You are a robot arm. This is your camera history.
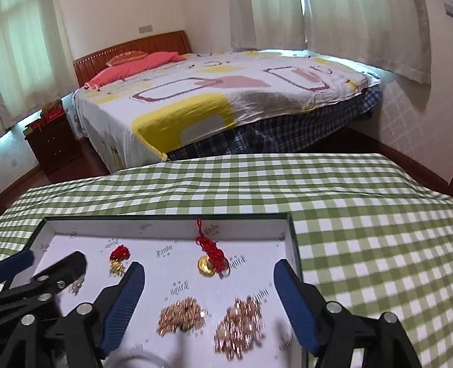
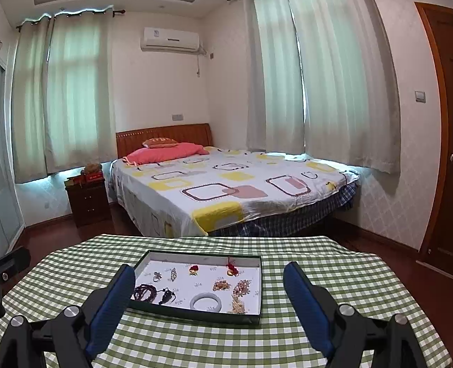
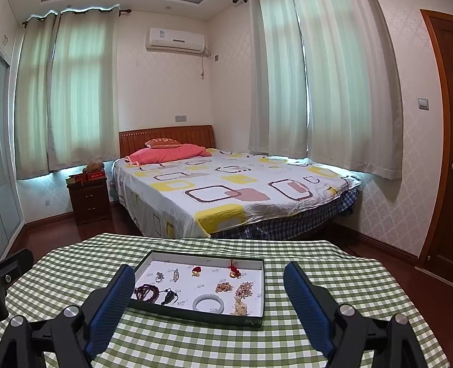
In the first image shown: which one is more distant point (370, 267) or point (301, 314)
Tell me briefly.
Between point (370, 267) and point (301, 314), the object deeper in the scene is point (370, 267).

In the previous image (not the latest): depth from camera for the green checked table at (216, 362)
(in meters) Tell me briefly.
The distance between the lens and the green checked table at (216, 362) is 0.274 metres.

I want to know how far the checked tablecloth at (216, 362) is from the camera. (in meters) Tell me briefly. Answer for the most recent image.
The checked tablecloth at (216, 362) has a depth from the camera of 0.276 metres.

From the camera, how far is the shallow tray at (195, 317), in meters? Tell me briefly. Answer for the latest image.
The estimated depth of the shallow tray at (195, 317) from the camera is 0.370 metres.

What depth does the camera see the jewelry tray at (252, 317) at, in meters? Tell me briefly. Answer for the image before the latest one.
The camera is separated from the jewelry tray at (252, 317) by 0.350 metres.

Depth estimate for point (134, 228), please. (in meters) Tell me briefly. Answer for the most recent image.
Along the camera's viewing axis, point (134, 228) is 1.939 metres out.

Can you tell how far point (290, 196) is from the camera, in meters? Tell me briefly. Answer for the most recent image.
The z-distance from the camera to point (290, 196) is 1.147 metres.

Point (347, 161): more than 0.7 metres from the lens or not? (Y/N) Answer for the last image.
Y

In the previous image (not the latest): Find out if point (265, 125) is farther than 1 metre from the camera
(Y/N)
Y

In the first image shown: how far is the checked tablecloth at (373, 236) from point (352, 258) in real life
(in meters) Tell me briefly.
A straight line from point (352, 258) to the checked tablecloth at (373, 236) would be 0.047 metres long.

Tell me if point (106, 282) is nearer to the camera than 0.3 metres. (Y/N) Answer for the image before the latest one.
N

